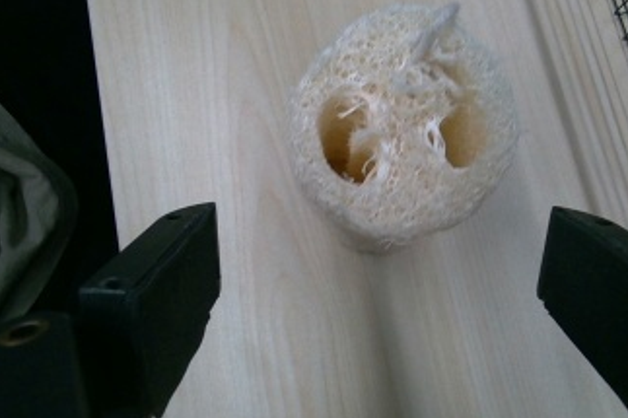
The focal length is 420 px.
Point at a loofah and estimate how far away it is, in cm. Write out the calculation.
Pixel: (405, 125)
Opposite edges: (305, 189), (495, 63)
Size in pixels = sqrt((495 - 305)^2 + (189 - 63)^2) = 228 px
Actual size ≈ 5.7 cm
Depth = focal length * actual size / size in pixels = 420 * 5.7 / 228 = 10.5 cm
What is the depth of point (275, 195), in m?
0.192
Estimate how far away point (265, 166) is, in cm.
19.4
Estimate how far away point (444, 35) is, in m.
0.103
